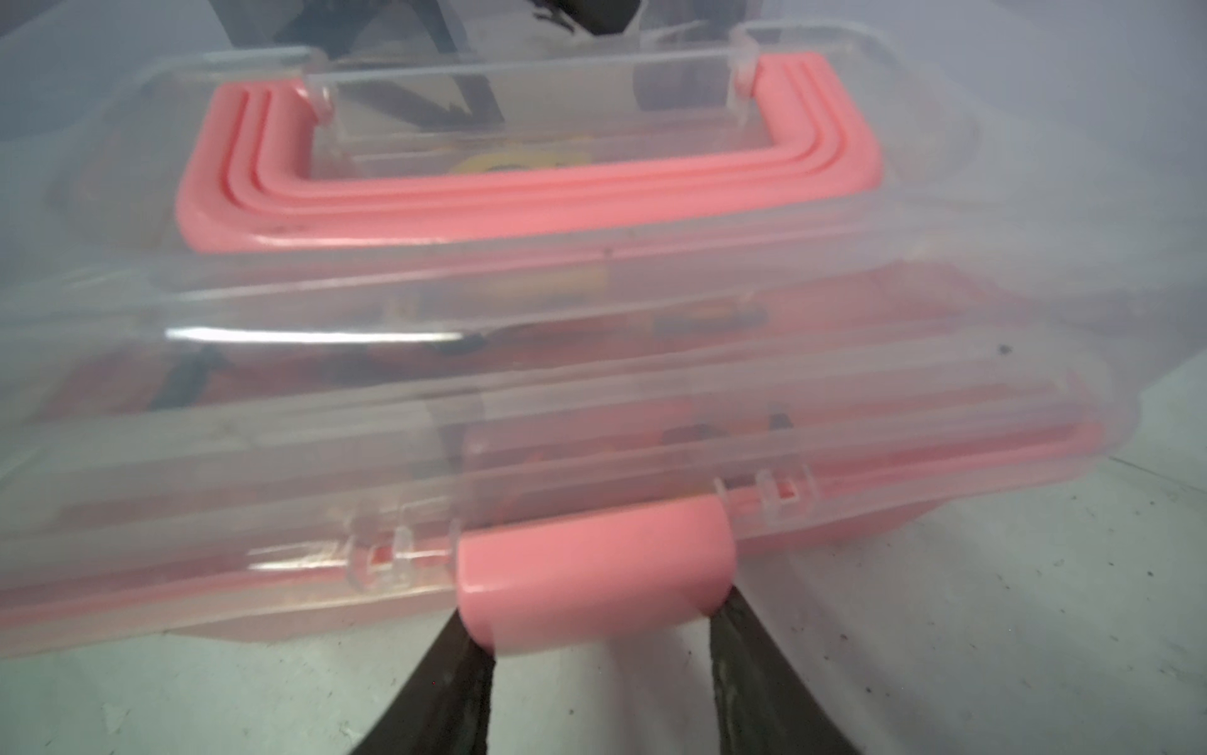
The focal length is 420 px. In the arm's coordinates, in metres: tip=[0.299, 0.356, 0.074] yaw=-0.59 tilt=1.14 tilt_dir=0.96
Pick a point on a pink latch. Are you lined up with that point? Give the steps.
Pink latch: at (580, 577)
Spot straight below the gripper: (598, 612)
Gap right in the picture ≈ -0.004 m
Gap up in the picture ≈ -0.001 m
Picture right, in the arm's axes = (cos(yaw), sin(yaw)) = (cos(-0.59), sin(-0.59)) = (0.831, -0.556)
Picture up, in the arm's axes = (-sin(yaw), cos(yaw)) = (0.556, 0.831)
Move = gap right × picture right + gap up × picture up = -0.004 × (0.831, -0.556) + (-0.001) × (0.556, 0.831) = (-0.004, 0.001) m
New position = tip + move = (0.299, 0.356) + (-0.004, 0.001) = (0.295, 0.357) m
Length of the move = √((-0.004)² + 0.001²) = 0.004 m
Lined up (within 0.02 m)? 0.004 < 0.02, so yes
